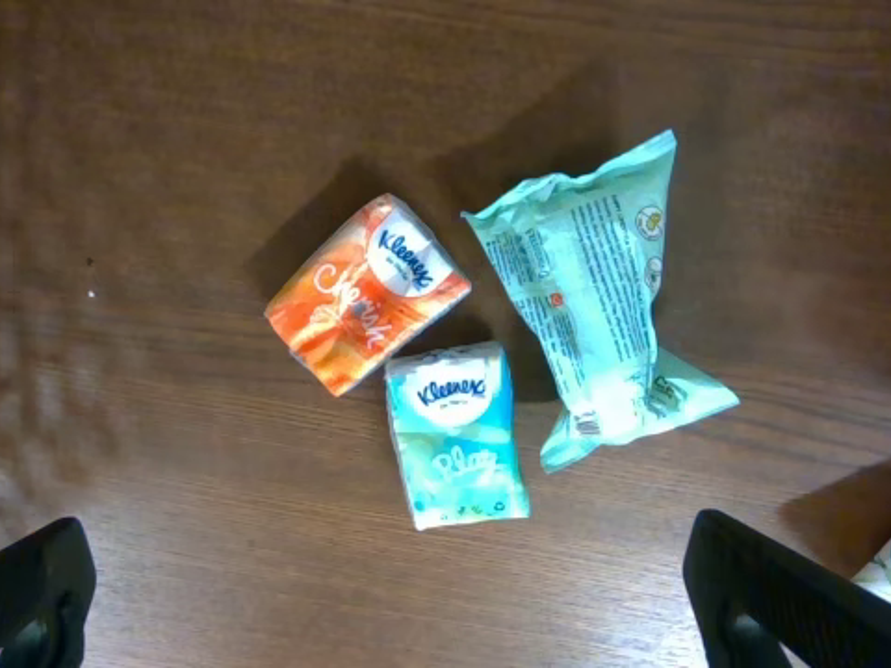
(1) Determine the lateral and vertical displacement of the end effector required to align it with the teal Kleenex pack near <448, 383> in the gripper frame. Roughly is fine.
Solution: Right 2 cm, then down 6 cm.
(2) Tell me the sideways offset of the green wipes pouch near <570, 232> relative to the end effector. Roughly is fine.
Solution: Right 7 cm.
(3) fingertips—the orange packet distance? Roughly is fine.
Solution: About 16 cm.
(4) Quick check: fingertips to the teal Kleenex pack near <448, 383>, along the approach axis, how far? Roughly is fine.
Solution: About 15 cm.
